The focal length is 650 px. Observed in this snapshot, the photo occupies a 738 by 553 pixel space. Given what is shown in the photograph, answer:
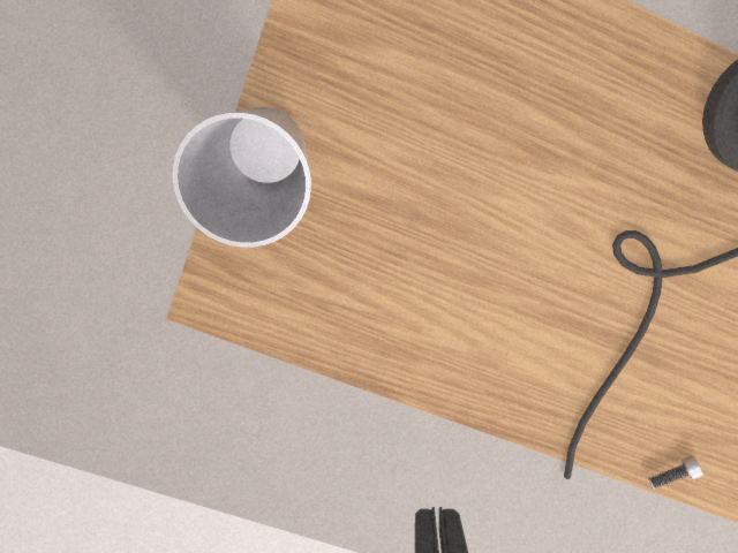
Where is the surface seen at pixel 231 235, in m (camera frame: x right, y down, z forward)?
(-0.085, -0.025, 0.400)

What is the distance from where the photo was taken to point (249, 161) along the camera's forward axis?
0.469 metres

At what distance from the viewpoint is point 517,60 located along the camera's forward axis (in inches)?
17.53

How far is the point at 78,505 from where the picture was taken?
143.3cm

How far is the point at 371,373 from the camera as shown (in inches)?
21.49

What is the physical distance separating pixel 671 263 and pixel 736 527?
294 mm

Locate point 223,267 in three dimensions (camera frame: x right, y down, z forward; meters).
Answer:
(-0.114, -0.007, 0.507)

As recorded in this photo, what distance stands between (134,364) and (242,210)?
0.198 m

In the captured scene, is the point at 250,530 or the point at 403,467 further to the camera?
the point at 250,530

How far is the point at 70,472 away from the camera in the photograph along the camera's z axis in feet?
4.583

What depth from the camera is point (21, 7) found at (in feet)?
1.418

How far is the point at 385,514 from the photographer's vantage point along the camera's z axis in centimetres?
60.8

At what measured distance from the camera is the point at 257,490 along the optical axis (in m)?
0.597

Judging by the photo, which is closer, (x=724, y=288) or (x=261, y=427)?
(x=724, y=288)

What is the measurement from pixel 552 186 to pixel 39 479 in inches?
53.39

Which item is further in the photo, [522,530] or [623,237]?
[522,530]

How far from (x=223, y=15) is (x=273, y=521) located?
1.458ft
